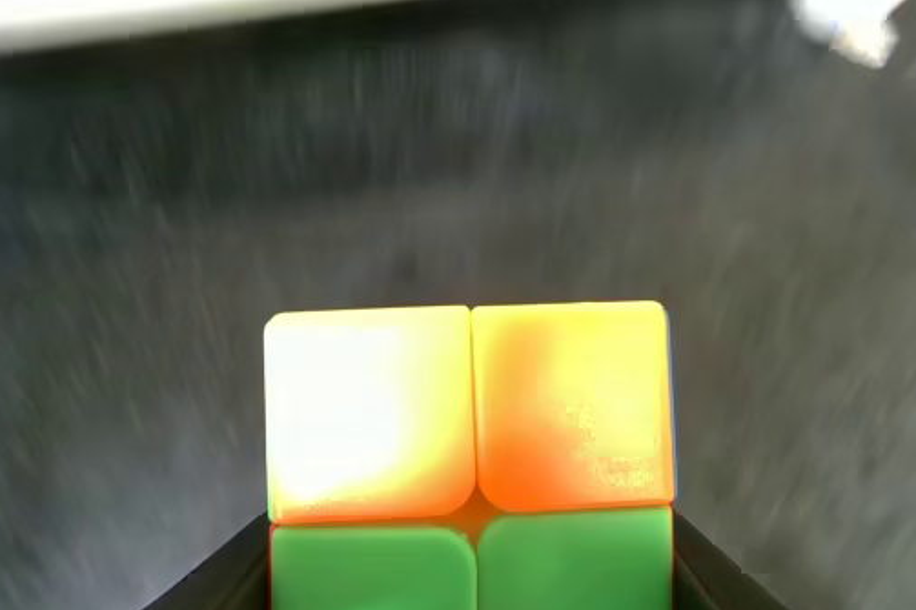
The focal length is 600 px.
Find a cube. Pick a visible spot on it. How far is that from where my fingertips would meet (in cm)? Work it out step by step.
Where the fingertips would meet: at (477, 507), depth ≈ 9.9 cm
Cube: at (574, 416), depth ≈ 8.2 cm
Forward = object depth - fingertip depth = 8.2 - 9.9 = -1.7 cm
Right of the fingertips ≈ 1.3 cm
Down from the fingertips ≈ -1.8 cm
Distance = sqrt(forward^2 + right^2 + down^2) = sqrt((-1.7)^2 + 1.3^2 + (-1.8)^2) = 2.8 cm
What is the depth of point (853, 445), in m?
0.249
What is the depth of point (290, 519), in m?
0.081
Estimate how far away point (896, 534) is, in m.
0.241
